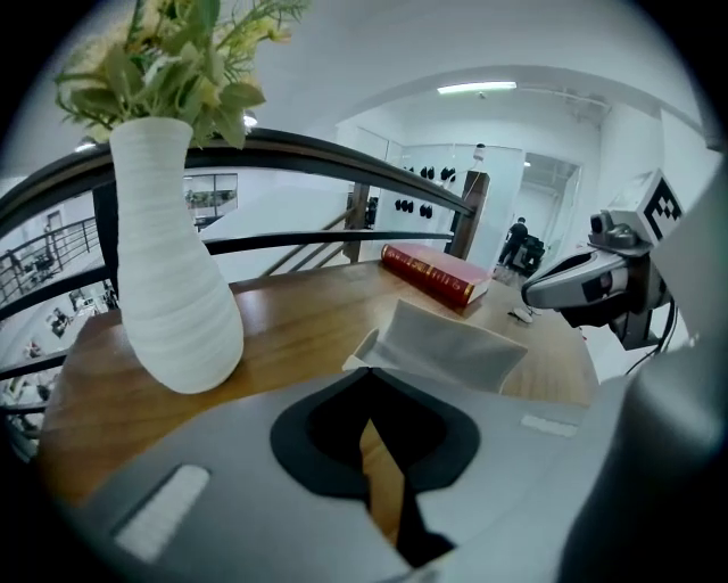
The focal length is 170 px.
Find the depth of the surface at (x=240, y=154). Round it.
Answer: I'd estimate 9 inches.
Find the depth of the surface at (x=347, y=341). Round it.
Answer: I'd estimate 8 inches.
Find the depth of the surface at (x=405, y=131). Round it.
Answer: I'd estimate 113 inches.
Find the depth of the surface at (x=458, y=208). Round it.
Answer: I'd estimate 35 inches.
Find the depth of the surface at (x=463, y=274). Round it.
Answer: I'd estimate 14 inches.
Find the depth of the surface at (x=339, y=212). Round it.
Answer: I'd estimate 81 inches.
